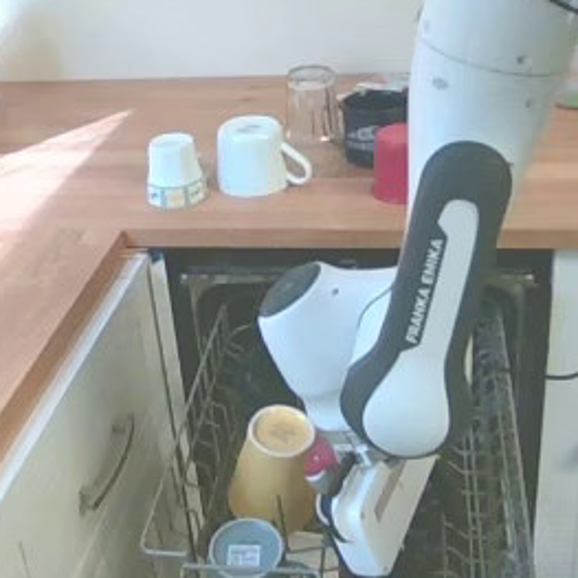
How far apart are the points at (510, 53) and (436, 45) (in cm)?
5.2
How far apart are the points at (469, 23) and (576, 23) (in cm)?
7.4
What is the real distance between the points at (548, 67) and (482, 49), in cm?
4.8
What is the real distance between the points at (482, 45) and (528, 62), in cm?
3.3
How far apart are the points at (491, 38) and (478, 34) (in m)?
0.009
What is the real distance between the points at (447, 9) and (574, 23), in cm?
8.5
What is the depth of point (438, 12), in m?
0.599
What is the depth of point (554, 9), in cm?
56.9
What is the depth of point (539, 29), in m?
0.572
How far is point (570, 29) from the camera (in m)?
0.583
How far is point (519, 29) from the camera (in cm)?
57.0
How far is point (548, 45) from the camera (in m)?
0.579
